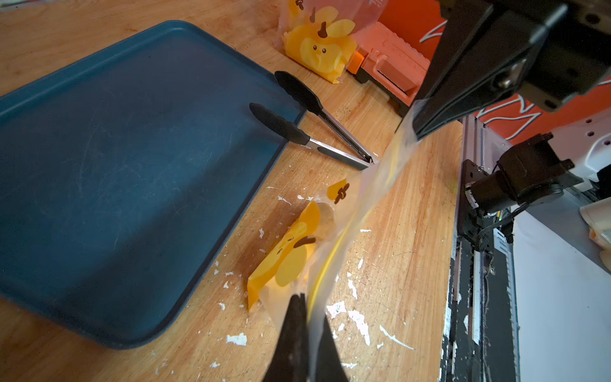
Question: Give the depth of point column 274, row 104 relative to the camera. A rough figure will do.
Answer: Maybe 36cm.

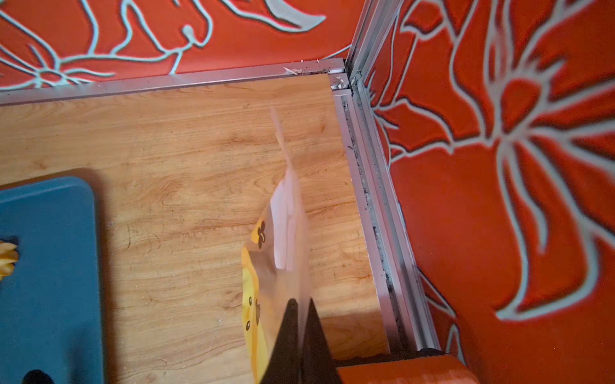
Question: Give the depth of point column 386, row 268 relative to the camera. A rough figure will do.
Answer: Maybe 29cm.

